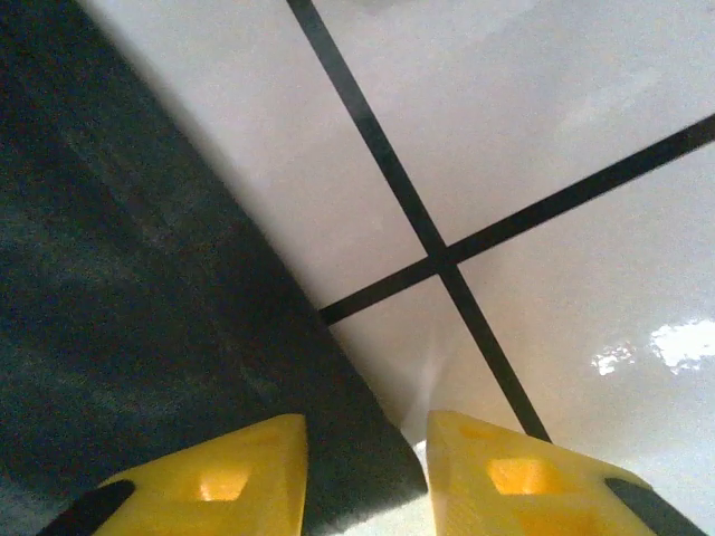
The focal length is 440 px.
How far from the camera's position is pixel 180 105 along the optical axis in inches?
3.47

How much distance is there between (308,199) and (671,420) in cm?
8.2

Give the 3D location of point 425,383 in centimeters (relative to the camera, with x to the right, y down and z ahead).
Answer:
(1.4, 2.4, 9.4)

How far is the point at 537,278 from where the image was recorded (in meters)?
0.08

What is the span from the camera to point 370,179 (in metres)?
0.08

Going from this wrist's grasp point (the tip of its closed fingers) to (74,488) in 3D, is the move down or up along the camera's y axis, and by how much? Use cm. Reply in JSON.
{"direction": "down", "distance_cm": 1.9}

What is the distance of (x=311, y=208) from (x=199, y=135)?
0.03 meters

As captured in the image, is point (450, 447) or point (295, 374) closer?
point (450, 447)

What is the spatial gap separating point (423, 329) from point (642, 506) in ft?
0.15

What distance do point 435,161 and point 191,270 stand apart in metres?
0.05

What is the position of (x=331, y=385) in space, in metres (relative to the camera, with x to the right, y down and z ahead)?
(-0.005, 0.024, 0.093)

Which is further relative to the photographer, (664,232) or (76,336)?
(76,336)

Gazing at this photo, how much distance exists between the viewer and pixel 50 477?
0.353ft

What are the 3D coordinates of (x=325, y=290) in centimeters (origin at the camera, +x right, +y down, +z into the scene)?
(-0.7, 0.4, 9.3)

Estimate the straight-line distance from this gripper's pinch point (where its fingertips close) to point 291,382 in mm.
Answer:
20

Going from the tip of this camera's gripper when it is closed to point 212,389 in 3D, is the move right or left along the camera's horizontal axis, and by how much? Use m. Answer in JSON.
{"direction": "left", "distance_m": 0.033}

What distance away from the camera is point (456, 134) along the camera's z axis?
7.8cm

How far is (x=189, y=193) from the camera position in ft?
0.28

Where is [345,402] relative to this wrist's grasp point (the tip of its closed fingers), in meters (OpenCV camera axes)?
(-0.004, -0.007, 0.001)

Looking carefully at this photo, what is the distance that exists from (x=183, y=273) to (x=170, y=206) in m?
0.01

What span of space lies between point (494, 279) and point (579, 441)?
3.9 centimetres

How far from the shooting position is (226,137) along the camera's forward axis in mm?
88

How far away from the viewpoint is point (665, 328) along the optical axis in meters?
0.08

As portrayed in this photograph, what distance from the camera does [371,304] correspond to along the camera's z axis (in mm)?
91
